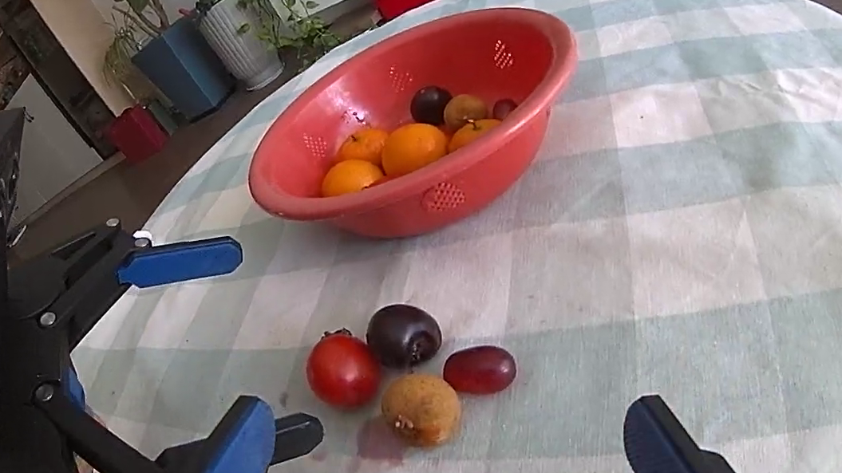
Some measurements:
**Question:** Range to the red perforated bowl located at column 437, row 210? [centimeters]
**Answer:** Approximately 22.1 cm.

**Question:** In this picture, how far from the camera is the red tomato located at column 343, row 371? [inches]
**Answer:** Looks like 7.3 in.

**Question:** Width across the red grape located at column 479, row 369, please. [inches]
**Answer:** Maybe 0.7 in.

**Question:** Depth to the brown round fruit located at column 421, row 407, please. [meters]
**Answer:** 0.163 m or so.

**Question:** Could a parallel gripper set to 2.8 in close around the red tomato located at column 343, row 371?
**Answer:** Yes

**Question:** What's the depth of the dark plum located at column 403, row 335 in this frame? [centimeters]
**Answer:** It's 18.8 cm away.

